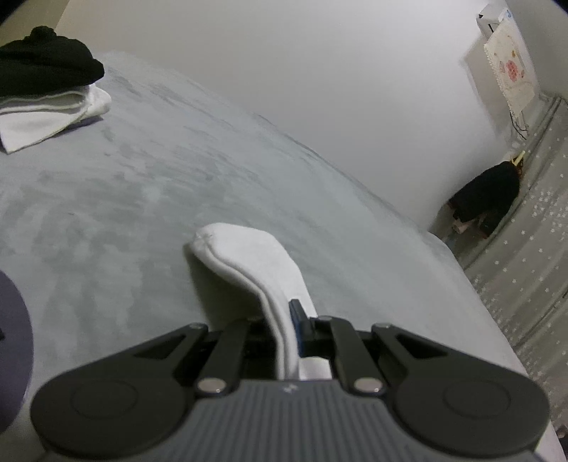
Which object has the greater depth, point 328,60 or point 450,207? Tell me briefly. Point 450,207 is more distant.
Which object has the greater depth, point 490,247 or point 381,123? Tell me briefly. Point 490,247 is more distant.
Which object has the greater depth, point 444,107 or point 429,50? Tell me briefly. Point 444,107 is more distant.
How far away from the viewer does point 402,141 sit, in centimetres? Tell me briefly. Estimated at 150cm.
